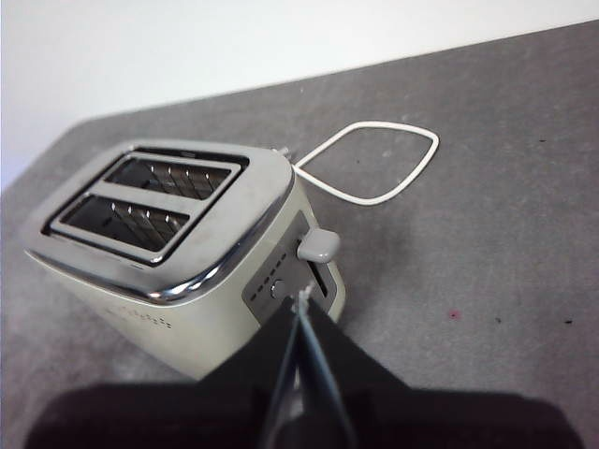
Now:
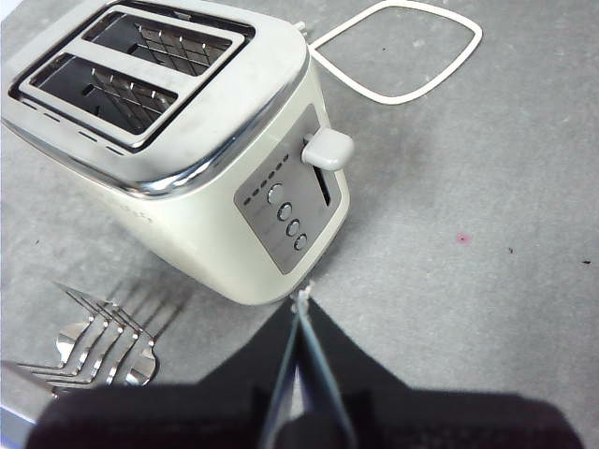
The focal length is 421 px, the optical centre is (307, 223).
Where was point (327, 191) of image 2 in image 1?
[323, 283]
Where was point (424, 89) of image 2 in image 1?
[397, 189]
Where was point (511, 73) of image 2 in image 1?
[469, 168]
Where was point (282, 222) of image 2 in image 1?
hidden
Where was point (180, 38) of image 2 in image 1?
[186, 172]
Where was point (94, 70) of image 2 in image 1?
[114, 205]
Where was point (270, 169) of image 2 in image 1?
[271, 267]
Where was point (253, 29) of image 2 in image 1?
[247, 159]
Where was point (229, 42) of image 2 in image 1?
[228, 171]
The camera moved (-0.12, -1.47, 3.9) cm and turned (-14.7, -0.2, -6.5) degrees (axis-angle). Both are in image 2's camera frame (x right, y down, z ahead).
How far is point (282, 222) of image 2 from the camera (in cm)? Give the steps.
In image 1: hidden, so can't triangulate
Depth ≈ 29.1 cm
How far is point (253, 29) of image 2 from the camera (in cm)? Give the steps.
In image 1: (247, 159)
Lens distortion: small
Without the rotation = (247, 159) rotated by (14.7, 0.2, 6.5) degrees = (259, 35)
Shift in x = 259 - 253 = 6 px, too small to triangulate
Depth ≈ 27.5 cm
